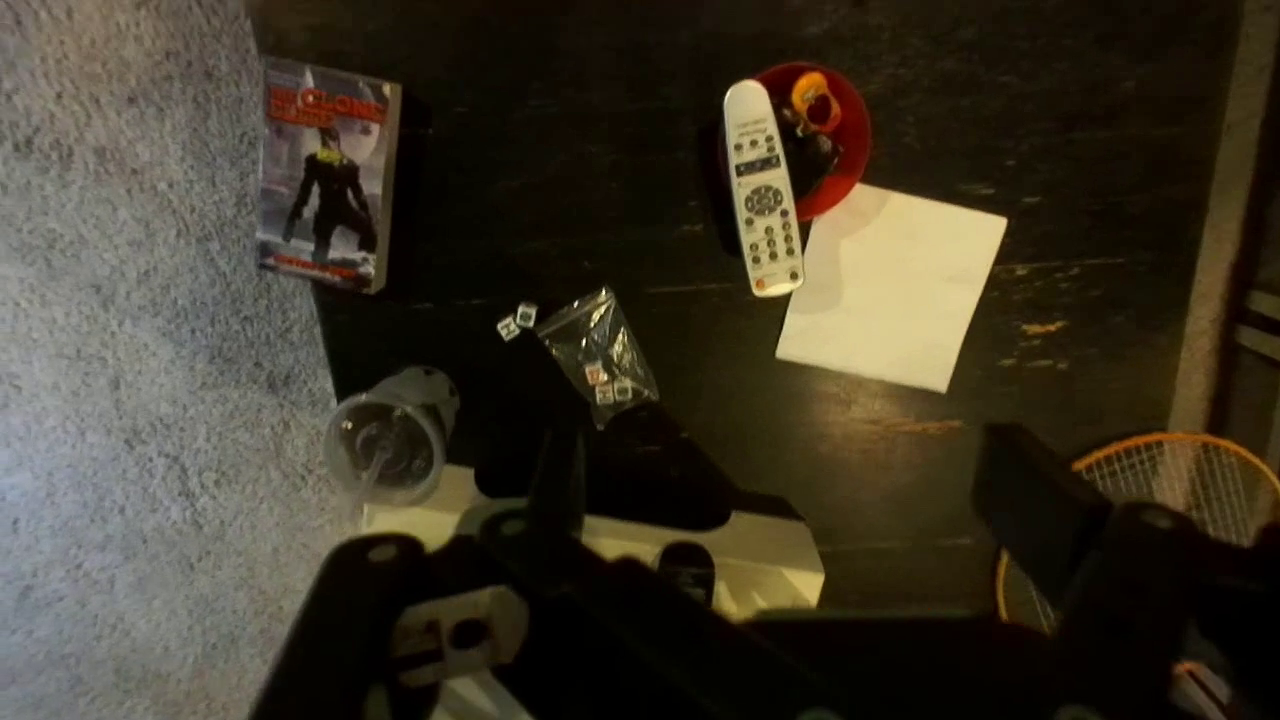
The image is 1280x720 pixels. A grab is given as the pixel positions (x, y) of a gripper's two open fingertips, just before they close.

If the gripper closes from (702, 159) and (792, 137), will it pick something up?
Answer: Yes

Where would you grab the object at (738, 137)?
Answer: [[717, 201], [798, 179]]

